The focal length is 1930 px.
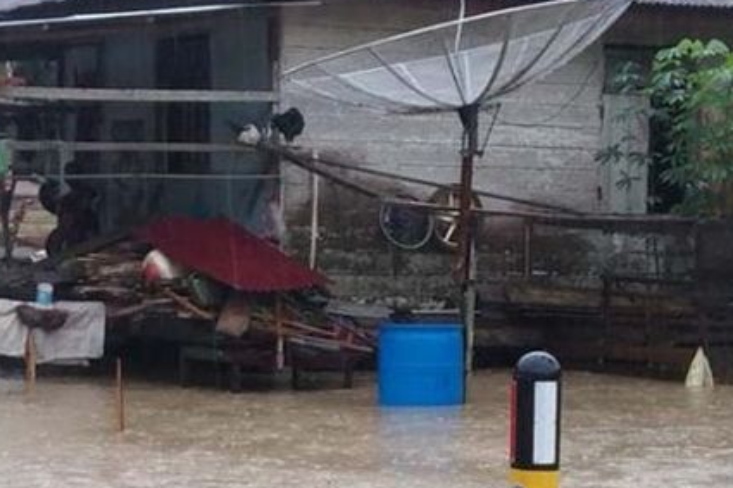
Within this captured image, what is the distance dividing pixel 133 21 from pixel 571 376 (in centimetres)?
517

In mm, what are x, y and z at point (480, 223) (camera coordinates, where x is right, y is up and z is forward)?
(1119, 203, 18959)

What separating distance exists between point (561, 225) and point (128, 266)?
436cm

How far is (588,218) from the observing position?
731 inches

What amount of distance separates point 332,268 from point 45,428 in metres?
5.36

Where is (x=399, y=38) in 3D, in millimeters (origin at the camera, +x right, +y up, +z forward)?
(255, 1592, 15016)

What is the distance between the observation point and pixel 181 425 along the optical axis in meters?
14.0

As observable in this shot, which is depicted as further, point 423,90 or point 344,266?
point 344,266

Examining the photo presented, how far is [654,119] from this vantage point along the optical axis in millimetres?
19992

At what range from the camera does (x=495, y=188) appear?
19076mm

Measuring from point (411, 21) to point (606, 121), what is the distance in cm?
250

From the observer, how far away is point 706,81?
17.7 m

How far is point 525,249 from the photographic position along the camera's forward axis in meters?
19.2

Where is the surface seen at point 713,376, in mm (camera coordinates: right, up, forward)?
(3120, -1195, 17313)

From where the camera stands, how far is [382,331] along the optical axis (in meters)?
15.1

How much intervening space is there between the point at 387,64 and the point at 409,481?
500cm

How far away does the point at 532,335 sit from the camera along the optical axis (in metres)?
19.0

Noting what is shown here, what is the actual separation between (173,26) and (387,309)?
11.9 feet

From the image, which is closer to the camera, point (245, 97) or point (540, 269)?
point (245, 97)

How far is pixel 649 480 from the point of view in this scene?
11.4 m
